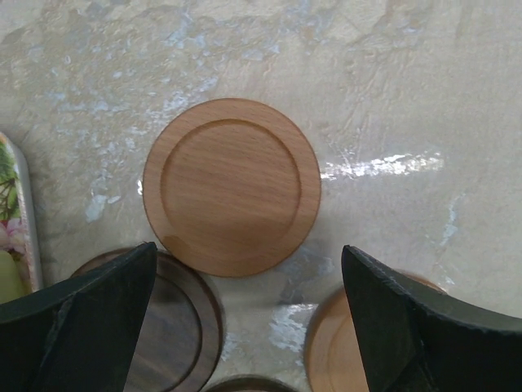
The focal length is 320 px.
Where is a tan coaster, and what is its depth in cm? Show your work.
Pixel: (232, 186)
Edge pixels: (232, 98), (232, 277)
Apparent size = 277 − 98 = 179 px
Physical size ≈ 9.0 cm
Distance from the camera = focal length × physical size / apparent size = 320 × 9.0 / 179 = 16.1 cm
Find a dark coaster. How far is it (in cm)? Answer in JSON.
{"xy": [175, 327], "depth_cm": 16.5}
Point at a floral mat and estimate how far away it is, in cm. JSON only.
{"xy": [12, 237], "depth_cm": 16.3}
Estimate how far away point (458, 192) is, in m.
0.167
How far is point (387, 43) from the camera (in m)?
0.162
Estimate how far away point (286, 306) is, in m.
0.170
